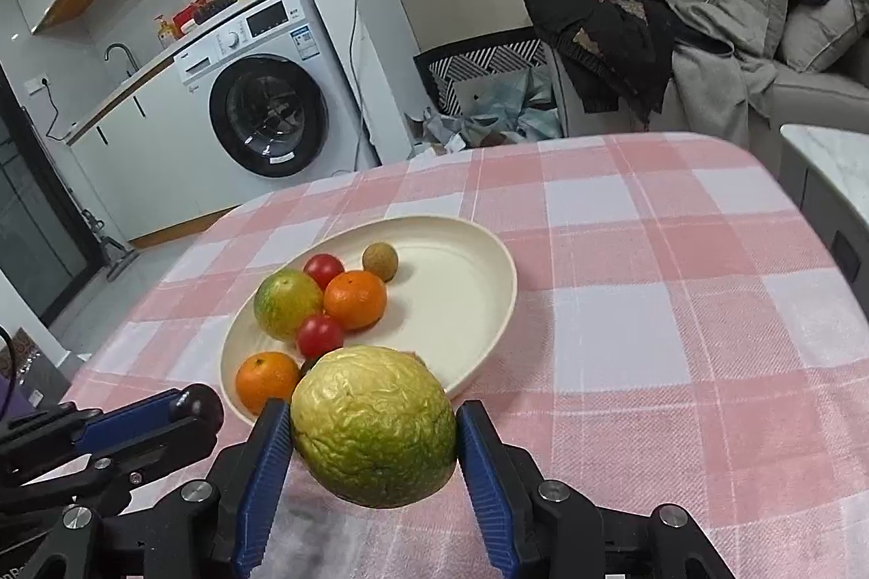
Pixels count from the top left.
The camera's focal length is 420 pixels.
Measured across, the green-yellow round fruit located at (374, 421) comes to 4.5 centimeters.
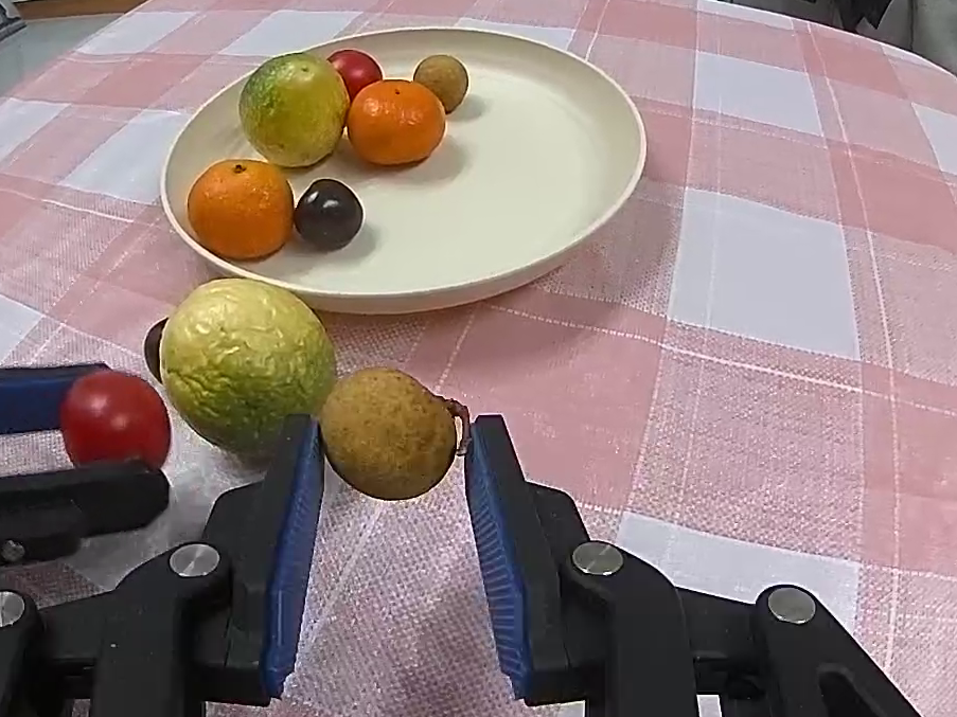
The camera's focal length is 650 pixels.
Measured across, the yellow-green wrinkled round fruit located at (294, 103) comes to 4.4 centimeters.
